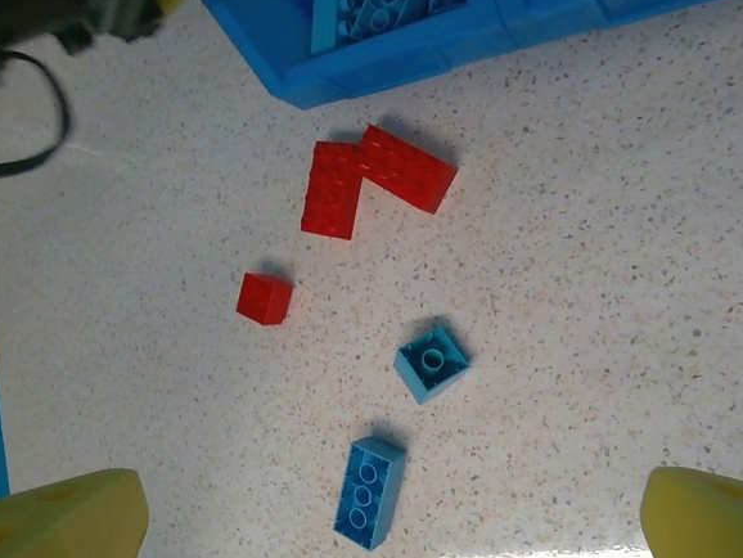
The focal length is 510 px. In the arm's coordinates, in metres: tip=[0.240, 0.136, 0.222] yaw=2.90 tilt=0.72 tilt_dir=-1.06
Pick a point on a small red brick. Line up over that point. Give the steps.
Small red brick: pixel (265, 300)
Spot straight below the gripper: (592, 382)
Error right in the picture ~ -0.216 m
Error up in the picture ~ 0.053 m
Picture right, in the arm's axes = (cos(yaw), sin(yaw)) = (cos(2.90), sin(2.90)) = (-0.971, 0.239)
Picture up, in the arm's axes = (-sin(yaw), cos(yaw)) = (-0.239, -0.971)
Move = error right * picture right + error up * picture up = -0.216 * (-0.971, 0.239) + 0.053 * (-0.239, -0.971) = (0.197, -0.103) m
Target = tip + move = (0.240, 0.136) + (0.197, -0.103) = (0.437, 0.033) m
Distance to move = sqrt(0.197**2 + (-0.103)**2) = 0.222 m
Lined up before moving (within 0.02 m)? 0.222 >= 0.02, so no
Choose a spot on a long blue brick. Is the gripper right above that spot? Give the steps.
Long blue brick: pixel (368, 493)
Spot straight below the gripper: (592, 382)
Error right in the picture ~ -0.136 m
Error up in the picture ~ -0.076 m
Picture right, in the arm's axes = (cos(yaw), sin(yaw)) = (cos(2.90), sin(2.90)) = (-0.971, 0.239)
Picture up, in the arm's axes = (-sin(yaw), cos(yaw)) = (-0.239, -0.971)
Move = error right * picture right + error up * picture up = -0.136 * (-0.971, 0.239) + (-0.076) * (-0.239, -0.971) = (0.150, 0.041) m
Target = tip + move = (0.240, 0.136) + (0.150, 0.041) = (0.390, 0.177) m
Distance to move = sqrt(0.150**2 + 0.041**2) = 0.156 m
Lined up (within 0.02 m)? 0.156 >= 0.02, so no
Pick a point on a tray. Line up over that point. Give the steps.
Tray: pixel (396, 58)
Spot straight below the gripper: (592, 382)
Error right in the picture ~ -0.088 m
Error up in the picture ~ 0.182 m
Picture right, in the arm's axes = (cos(yaw), sin(yaw)) = (cos(2.90), sin(2.90)) = (-0.971, 0.239)
Picture up, in the arm's axes = (-sin(yaw), cos(yaw)) = (-0.239, -0.971)
Move = error right * picture right + error up * picture up = -0.088 * (-0.971, 0.239) + 0.182 * (-0.239, -0.971) = (0.042, -0.198) m
Target = tip + move = (0.240, 0.136) + (0.042, -0.198) = (0.282, -0.062) m
Distance to move = sqrt(0.042**2 + (-0.198)**2) = 0.202 m
Lined up before moving (within 0.02 m)? 0.202 >= 0.02, so no
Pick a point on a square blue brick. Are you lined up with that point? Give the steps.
Square blue brick: pixel (432, 364)
Spot straight below the gripper: (592, 382)
Error right in the picture ~ -0.090 m
Error up in the picture ~ 0.009 m
Picture right, in the arm's axes = (cos(yaw), sin(yaw)) = (cos(2.90), sin(2.90)) = (-0.971, 0.239)
Picture up, in the arm's axes = (-sin(yaw), cos(yaw)) = (-0.239, -0.971)
Move = error right * picture right + error up * picture up = -0.090 * (-0.971, 0.239) + 0.009 * (-0.239, -0.971) = (0.085, -0.030) m
Target = tip + move = (0.240, 0.136) + (0.085, -0.030) = (0.325, 0.106) m
Distance to move = sqrt(0.085**2 + (-0.030)**2) = 0.090 m
Lined up (within 0.02 m)? 0.090 >= 0.02, so no
